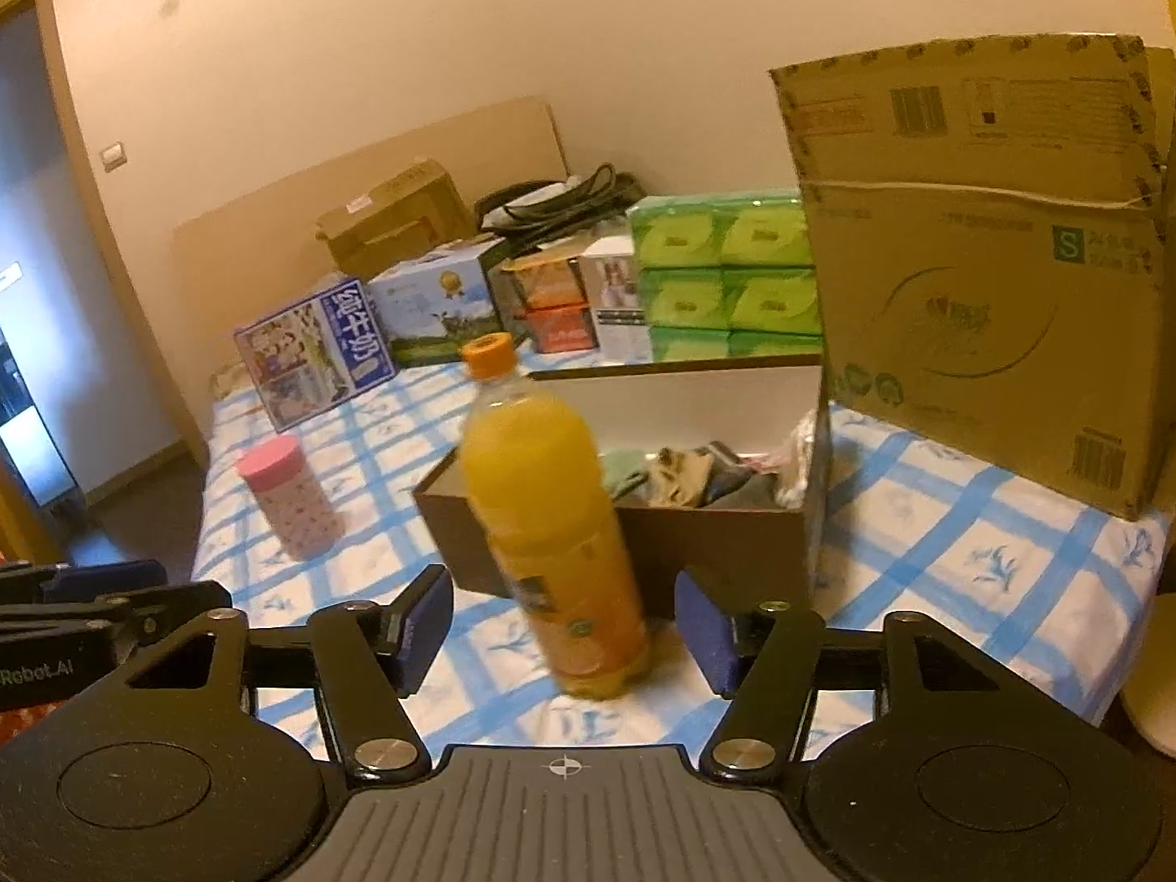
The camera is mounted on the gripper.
<question>If the goal is to get the big cardboard box located at 998,193 farther from the photo's vertical midline, should I tap its left or right side?</question>
<answer>Left</answer>
<question>Say the big cardboard box located at 998,193 is blown leftward. Does it drift toward the middle or the edge of the image?</question>
<answer>The middle</answer>
